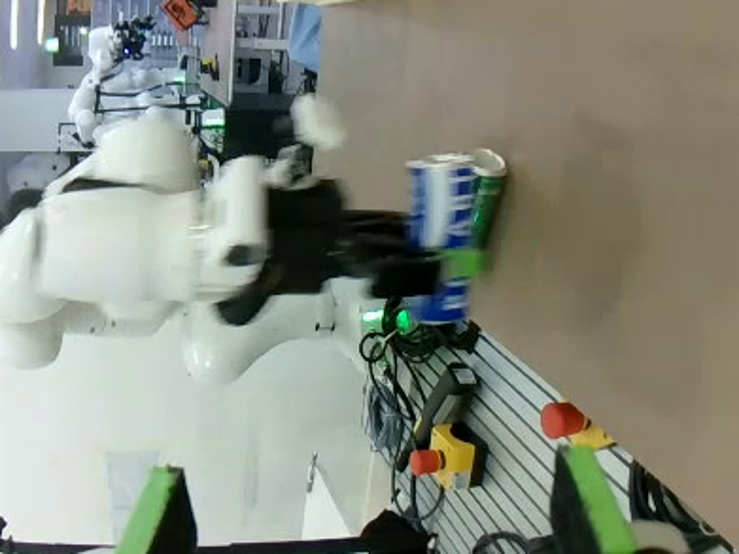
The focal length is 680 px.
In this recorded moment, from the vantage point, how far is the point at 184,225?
0.488 meters

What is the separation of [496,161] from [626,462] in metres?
0.348

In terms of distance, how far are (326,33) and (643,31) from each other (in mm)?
810

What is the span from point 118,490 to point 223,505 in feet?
1.158

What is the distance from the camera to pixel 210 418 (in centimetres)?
206.2

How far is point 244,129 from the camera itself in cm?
296.1

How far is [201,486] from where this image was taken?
6.902ft

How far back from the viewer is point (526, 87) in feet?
2.094

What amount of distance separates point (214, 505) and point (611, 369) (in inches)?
73.52

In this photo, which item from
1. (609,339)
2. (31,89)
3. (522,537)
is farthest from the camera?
(31,89)

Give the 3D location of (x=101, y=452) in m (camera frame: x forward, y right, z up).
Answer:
(1.975, -0.830, -0.556)

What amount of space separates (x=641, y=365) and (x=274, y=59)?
3491 millimetres

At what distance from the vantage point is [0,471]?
6.198ft

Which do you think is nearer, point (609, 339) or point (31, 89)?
point (609, 339)

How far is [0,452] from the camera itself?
6.152 feet

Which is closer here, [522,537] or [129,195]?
[129,195]

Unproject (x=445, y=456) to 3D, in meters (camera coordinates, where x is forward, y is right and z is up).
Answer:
(0.967, 0.111, -0.260)

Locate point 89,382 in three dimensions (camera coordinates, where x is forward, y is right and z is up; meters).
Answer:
(1.915, -0.833, -0.323)

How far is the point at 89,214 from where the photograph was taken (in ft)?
1.569

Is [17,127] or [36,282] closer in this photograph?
[36,282]

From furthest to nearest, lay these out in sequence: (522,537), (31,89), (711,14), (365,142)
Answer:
(31,89) → (365,142) → (522,537) → (711,14)

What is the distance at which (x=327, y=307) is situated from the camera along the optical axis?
1176 mm

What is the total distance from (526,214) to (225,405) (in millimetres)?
1600
